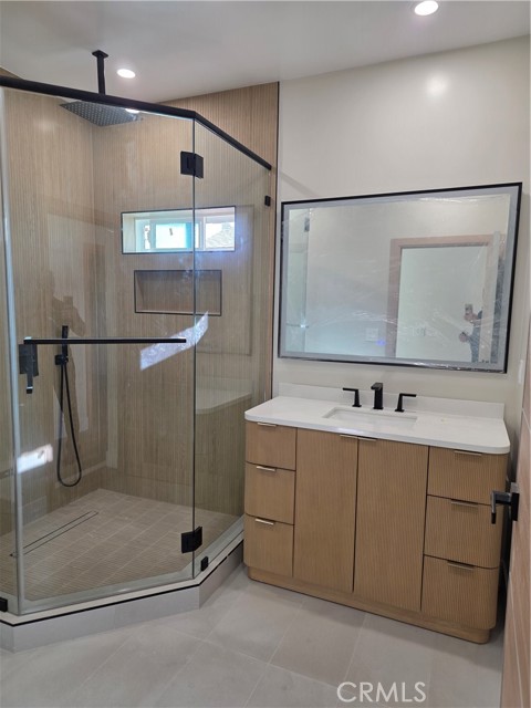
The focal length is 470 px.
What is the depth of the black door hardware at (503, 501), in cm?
105.8
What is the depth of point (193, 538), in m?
2.180
